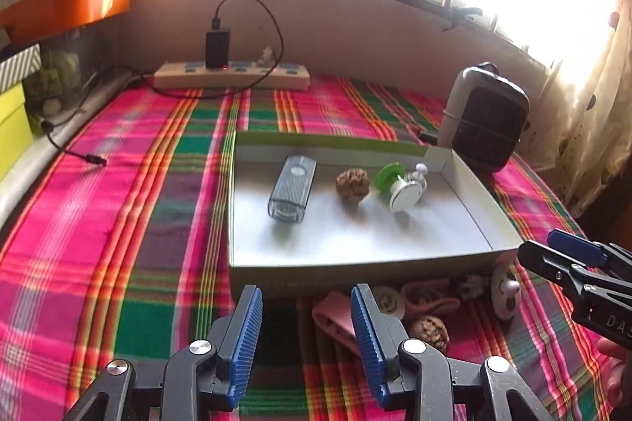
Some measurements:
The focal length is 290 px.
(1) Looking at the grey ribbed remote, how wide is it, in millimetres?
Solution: 26
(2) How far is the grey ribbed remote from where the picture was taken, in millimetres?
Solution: 209
